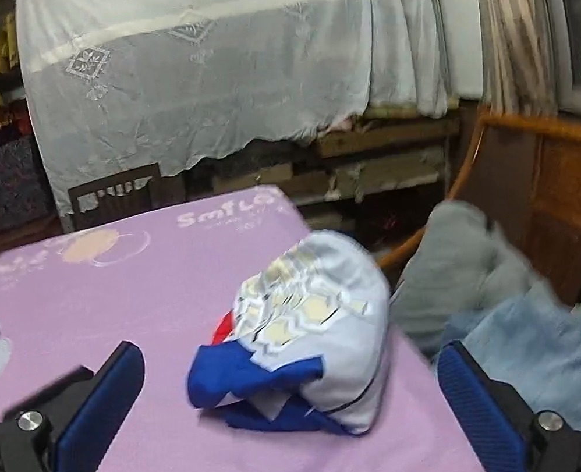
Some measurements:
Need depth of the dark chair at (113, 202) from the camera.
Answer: 3.9 feet.
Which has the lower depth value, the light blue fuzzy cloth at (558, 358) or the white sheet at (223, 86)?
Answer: The light blue fuzzy cloth.
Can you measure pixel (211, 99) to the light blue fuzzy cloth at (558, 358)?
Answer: 4.3 feet.
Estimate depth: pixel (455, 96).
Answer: 4.6 feet.
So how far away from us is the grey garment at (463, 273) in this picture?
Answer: 1.7 feet.
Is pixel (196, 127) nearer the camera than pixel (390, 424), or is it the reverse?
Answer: Pixel (390, 424).
